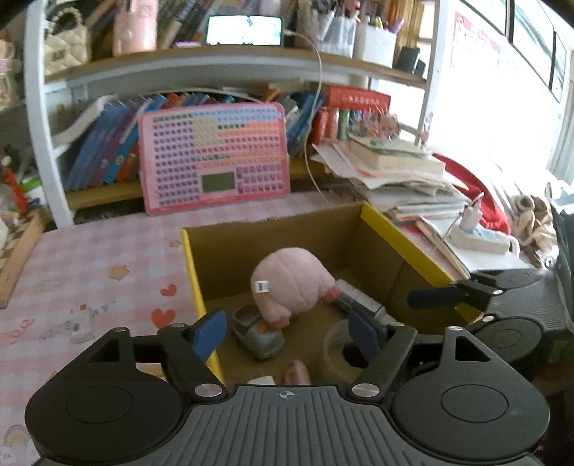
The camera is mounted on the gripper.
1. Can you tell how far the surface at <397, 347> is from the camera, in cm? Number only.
7.9
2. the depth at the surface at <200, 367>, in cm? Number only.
7.0
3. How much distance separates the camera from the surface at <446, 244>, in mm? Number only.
472
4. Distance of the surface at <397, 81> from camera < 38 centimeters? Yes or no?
No
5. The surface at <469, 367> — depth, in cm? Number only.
5.9
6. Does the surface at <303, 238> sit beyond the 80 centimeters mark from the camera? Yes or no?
No
